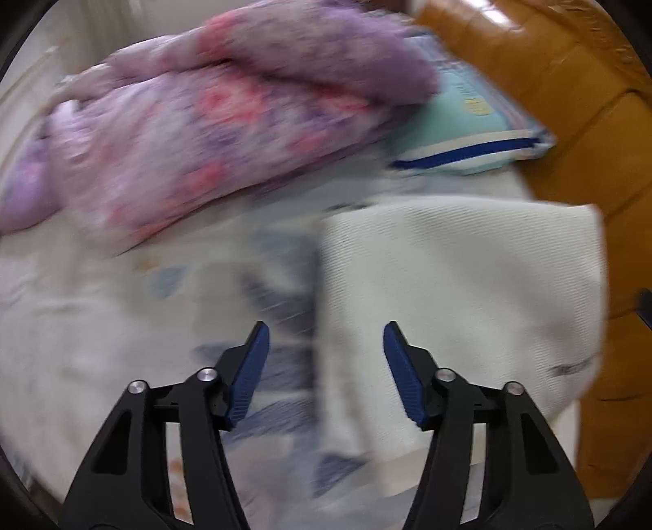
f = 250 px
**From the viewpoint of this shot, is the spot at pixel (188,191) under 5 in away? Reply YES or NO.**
NO

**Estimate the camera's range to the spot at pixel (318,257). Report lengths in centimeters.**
35.3

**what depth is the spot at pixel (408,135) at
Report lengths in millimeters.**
409

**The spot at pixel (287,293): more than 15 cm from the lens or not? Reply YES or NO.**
YES

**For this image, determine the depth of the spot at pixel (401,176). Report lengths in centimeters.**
41.3

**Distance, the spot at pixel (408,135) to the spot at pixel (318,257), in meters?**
0.289

